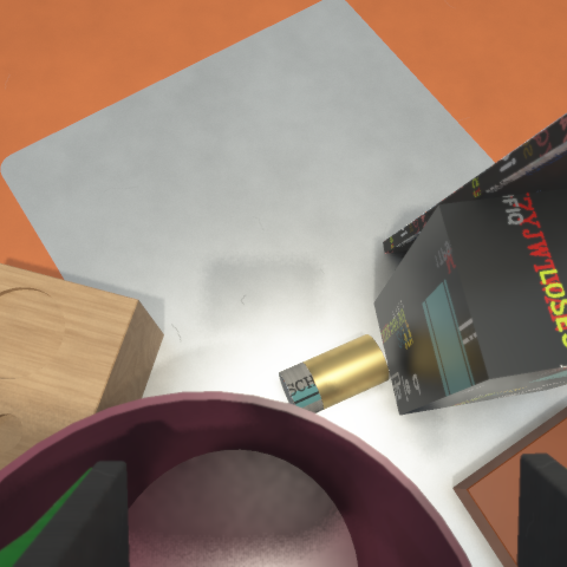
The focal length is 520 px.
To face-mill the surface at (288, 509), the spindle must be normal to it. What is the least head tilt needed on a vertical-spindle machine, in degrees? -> 0
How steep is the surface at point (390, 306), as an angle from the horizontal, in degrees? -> 90
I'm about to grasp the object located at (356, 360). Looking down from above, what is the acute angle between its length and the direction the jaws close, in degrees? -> 23
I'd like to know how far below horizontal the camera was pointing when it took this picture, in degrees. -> 70
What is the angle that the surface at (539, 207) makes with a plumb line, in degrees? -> 90
